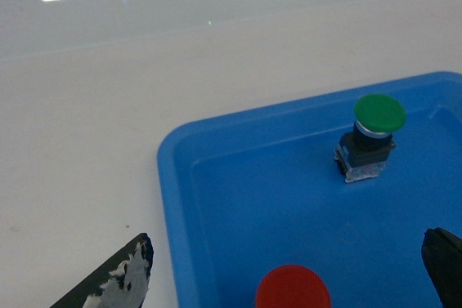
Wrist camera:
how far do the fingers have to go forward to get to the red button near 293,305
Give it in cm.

Around 3.1 centimetres forward.

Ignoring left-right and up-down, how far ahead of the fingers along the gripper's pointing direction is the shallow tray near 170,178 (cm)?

I'd say 14.4 centimetres.

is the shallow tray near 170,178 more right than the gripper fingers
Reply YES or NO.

NO.

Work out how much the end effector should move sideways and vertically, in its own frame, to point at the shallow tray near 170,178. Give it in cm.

It's 7.9 centimetres left and 6.6 centimetres down.

